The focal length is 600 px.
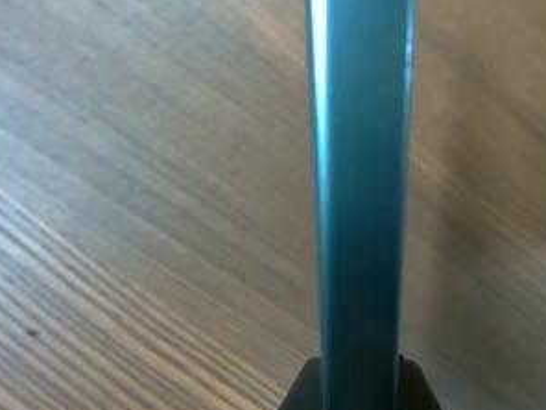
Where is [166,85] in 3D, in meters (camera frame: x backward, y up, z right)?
(-0.265, 0.051, -0.044)

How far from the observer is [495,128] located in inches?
10.02

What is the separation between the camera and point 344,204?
6.0cm

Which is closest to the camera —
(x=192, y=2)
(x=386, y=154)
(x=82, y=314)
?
(x=386, y=154)

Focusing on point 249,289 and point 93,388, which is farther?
point 93,388

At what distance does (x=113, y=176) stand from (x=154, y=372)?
9.7 cm

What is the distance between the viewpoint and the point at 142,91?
26.7 cm

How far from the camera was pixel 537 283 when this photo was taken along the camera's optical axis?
0.888 ft

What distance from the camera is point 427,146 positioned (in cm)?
26.0

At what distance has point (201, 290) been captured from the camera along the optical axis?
0.945 feet

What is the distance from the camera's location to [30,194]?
28.4cm

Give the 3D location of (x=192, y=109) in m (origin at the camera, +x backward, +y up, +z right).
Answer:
(-0.266, 0.041, -0.034)

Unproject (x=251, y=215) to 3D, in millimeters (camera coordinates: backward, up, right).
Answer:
(-276, -4, -9)

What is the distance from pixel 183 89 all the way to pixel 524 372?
0.210m

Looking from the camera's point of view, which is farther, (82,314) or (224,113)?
(82,314)

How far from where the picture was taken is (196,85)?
0.264 metres

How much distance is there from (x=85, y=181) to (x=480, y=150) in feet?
0.579

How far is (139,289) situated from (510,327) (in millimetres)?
177

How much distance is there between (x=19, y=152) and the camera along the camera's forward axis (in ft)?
0.917

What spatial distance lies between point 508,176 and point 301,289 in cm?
10.9

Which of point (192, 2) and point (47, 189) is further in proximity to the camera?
point (47, 189)

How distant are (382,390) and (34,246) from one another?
0.825ft

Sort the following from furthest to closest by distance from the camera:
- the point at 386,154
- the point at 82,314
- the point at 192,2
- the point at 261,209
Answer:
the point at 82,314 → the point at 261,209 → the point at 192,2 → the point at 386,154
